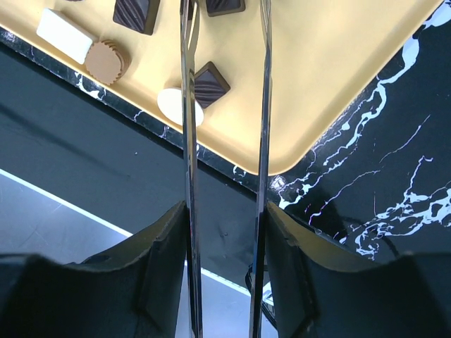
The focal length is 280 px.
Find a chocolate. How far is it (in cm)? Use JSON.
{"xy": [212, 86], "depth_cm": 21.1}
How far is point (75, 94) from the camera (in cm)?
23.8
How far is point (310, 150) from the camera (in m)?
0.252
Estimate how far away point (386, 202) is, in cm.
27.6
